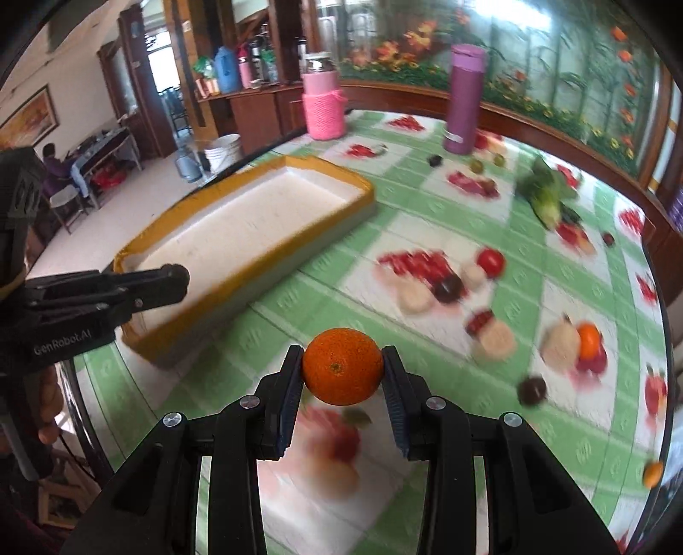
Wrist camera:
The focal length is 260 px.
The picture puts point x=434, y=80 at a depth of 0.896 m.
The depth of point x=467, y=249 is 0.263 m.
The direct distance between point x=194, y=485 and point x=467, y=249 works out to 0.297 m.
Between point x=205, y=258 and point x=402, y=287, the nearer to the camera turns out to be point x=402, y=287.
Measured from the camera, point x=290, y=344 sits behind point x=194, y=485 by 0.160 m.
